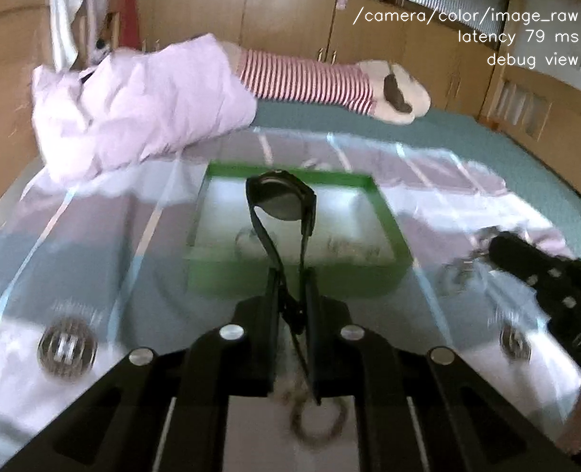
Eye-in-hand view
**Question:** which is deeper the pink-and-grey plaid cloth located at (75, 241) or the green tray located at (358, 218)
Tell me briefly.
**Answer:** It would be the green tray.

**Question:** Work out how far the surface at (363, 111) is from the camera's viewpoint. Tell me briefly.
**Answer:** 98.8 cm or so.

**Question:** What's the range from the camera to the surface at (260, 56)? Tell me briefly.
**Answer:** It's 92.4 cm away.

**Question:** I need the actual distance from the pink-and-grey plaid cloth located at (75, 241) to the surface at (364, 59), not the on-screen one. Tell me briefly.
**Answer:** About 131.1 cm, straight-line.

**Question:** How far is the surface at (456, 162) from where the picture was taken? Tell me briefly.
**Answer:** I'd say 77.4 cm.

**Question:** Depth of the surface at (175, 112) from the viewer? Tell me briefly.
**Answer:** Close to 55.1 cm.

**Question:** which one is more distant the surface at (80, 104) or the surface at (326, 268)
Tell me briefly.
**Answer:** The more distant is the surface at (80, 104).

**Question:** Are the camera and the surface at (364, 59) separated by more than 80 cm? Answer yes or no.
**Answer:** yes

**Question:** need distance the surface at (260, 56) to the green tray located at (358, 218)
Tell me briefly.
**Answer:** About 78.5 cm apart.

